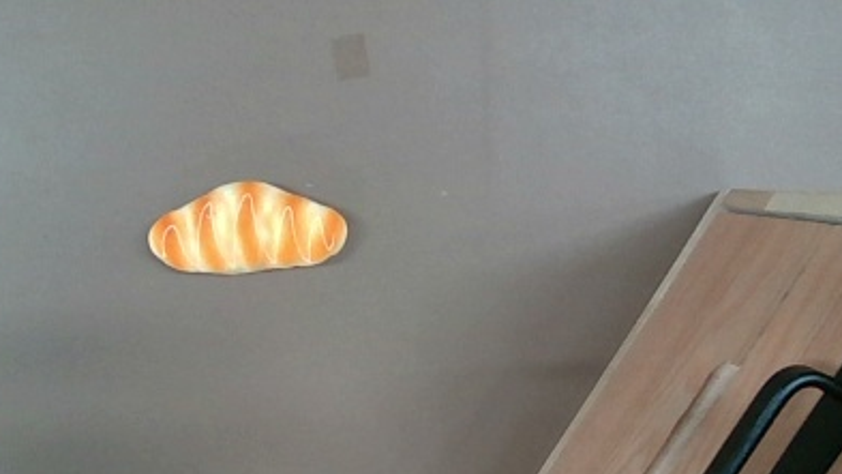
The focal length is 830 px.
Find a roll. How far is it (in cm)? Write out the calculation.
Location: (247, 232)
Edge pixels: (153, 227), (346, 227)
Apparent span = 346 - 153 = 193 px
Actual span ≈ 13.4 cm
Depth = focal length · actual span / apparent span = 830 · 13.4 / 193 = 57.6 cm
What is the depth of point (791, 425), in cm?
37.9
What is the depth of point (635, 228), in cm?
59.8
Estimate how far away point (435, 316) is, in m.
0.60
